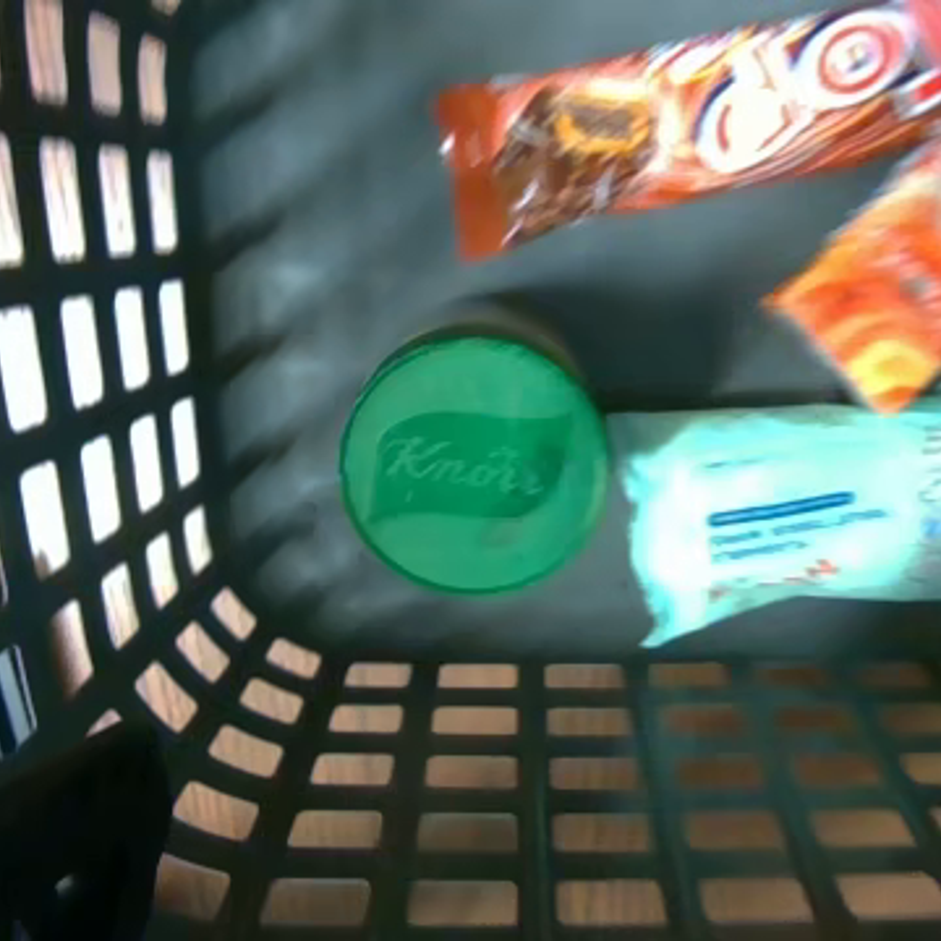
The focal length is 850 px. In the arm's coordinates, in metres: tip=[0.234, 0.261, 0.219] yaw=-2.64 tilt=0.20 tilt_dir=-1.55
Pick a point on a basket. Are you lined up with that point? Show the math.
Basket: pixel (16, 440)
Spot straight below the gripper: (521, 481)
Offset right in the picture ≈ -0.111 m
Offset up in the picture ≈ 0.013 m
Picture right, in the arm's axes = (cos(yaw), sin(yaw)) = (cos(-2.64), sin(-2.64)) = (-0.877, -0.481)
Picture up, in the arm's axes = (-sin(yaw), cos(yaw)) = (0.481, -0.877)
Move = offset right × picture right + offset up × picture up = -0.111 × (-0.877, -0.481) + 0.013 × (0.481, -0.877) = (0.104, 0.042) m
Target = tip + move = (0.234, 0.261) + (0.104, 0.042) = (0.338, 0.303) m
Distance to move = √(0.104² + 0.042²) = 0.112 m
Lined up (within 0.02 m)? 0.112 ≥ 0.02, so no
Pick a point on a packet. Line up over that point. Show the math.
Packet: pixel (811, 500)
Spot straight below the gripper: (521, 481)
Offset right in the picture ≈ 0.097 m
Offset up in the picture ≈ -0.026 m
Picture right, in the arm's axes = (cos(yaw), sin(yaw)) = (cos(-2.64), sin(-2.64)) = (-0.877, -0.481)
Picture up, in the arm's axes = (-sin(yaw), cos(yaw)) = (0.481, -0.877)
Move = offset right × picture right + offset up × picture up = 0.097 × (-0.877, -0.481) + (-0.026) × (0.481, -0.877) = (-0.098, -0.024) m
Target = tip + move = (0.234, 0.261) + (-0.098, -0.024) = (0.136, 0.237) m
Distance to move = √((-0.098)² + (-0.024)²) = 0.101 m
Lined up already (within 0.02 m)? 0.101 ≥ 0.02, so no
